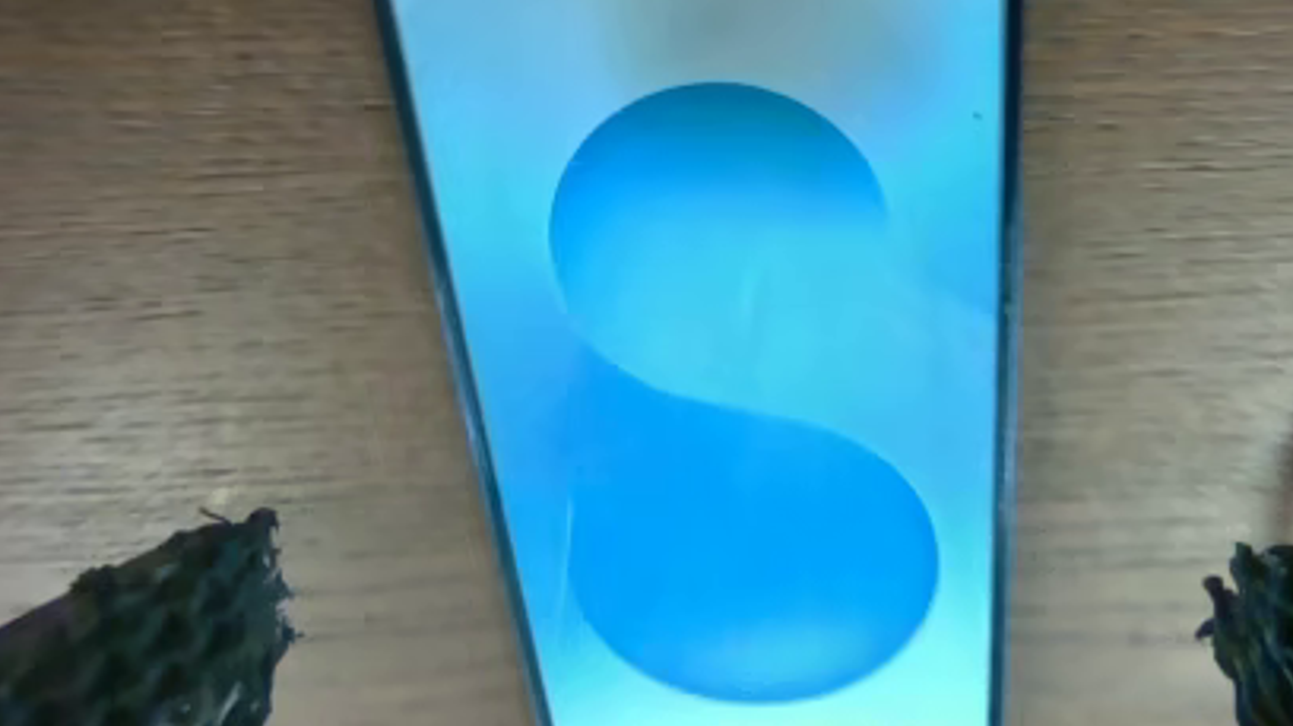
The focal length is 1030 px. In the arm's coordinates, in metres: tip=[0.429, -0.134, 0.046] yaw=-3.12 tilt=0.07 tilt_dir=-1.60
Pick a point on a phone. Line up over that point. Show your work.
Phone: pixel (701, 20)
Spot straight below the gripper: (763, 353)
Gap right in the image ≈ -0.007 m
Gap up in the image ≈ 0.044 m
Image right, in the arm's axes = (cos(yaw), sin(yaw)) = (cos(-3.12), sin(-3.12)) = (-1.000, -0.022)
Image up, in the arm's axes = (-sin(yaw), cos(yaw)) = (0.022, -1.000)
Move = gap right * image right + gap up * image up = -0.007 * (-1.000, -0.022) + 0.044 * (0.022, -1.000) = (0.008, -0.044) m
Goal = tip + move = (0.429, -0.134) + (0.008, -0.044) = (0.437, -0.178) m
Distance to move = sqrt(0.008^2 + (-0.044)^2) = 0.045 m
Already lined up (within 0.02 m)? 0.045 >= 0.02, so no
